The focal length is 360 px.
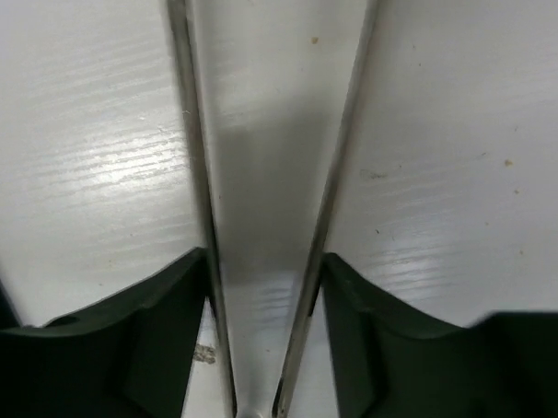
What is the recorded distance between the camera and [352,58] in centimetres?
12.9

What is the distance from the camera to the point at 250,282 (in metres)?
0.15

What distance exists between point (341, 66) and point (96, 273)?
0.13 m

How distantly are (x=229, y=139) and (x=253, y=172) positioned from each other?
1.5 centimetres

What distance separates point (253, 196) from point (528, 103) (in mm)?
109

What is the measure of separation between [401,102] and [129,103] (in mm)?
101

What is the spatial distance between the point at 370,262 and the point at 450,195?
0.04 m

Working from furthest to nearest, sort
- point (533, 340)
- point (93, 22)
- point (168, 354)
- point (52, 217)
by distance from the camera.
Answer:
point (52, 217), point (93, 22), point (168, 354), point (533, 340)

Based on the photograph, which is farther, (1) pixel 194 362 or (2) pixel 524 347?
(1) pixel 194 362

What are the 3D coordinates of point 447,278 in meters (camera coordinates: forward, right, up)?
(0.155, 0.073, -0.030)

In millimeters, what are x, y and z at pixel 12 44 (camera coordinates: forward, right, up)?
(128, -95, 58)

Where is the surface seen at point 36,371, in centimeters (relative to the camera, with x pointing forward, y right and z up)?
(5.0, -3.5, -2.3)

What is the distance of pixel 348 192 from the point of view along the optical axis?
144 mm

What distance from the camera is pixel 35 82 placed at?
0.432 ft

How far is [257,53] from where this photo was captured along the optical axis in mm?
129

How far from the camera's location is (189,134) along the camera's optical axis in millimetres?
137

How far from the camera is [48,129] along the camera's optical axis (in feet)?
0.45

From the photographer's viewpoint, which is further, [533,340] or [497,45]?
[497,45]

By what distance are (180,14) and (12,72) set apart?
0.215 feet

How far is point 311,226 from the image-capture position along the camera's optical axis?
148mm

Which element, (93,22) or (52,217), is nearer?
(93,22)

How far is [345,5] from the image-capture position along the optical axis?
0.12m

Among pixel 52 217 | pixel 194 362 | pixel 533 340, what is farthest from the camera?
pixel 194 362
